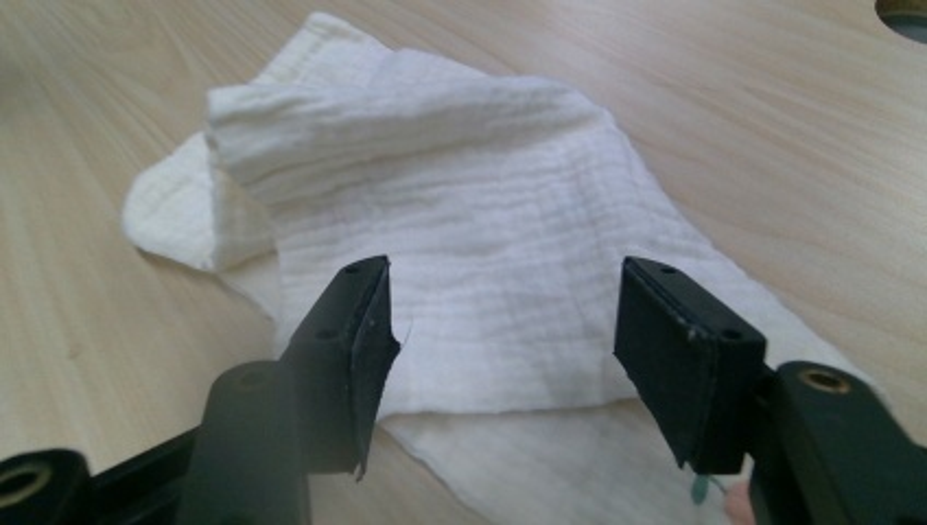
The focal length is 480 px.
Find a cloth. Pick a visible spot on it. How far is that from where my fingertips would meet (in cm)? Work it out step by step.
Where the fingertips would meet: at (500, 289), depth ≈ 11.2 cm
Cloth: at (381, 152), depth ≈ 17.1 cm
Ahead = object depth - fingertip depth = 17.1 - 11.2 = 5.9 cm
Right of the fingertips ≈ -3.8 cm
Down from the fingertips ≈ -4.6 cm
Straight-line distance = √(ahead² + right² + down²) = √(5.9² + (-3.8)² + (-4.6)²) = 8.4 cm
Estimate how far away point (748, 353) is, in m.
0.068
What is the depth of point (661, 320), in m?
0.082
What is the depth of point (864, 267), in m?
0.156
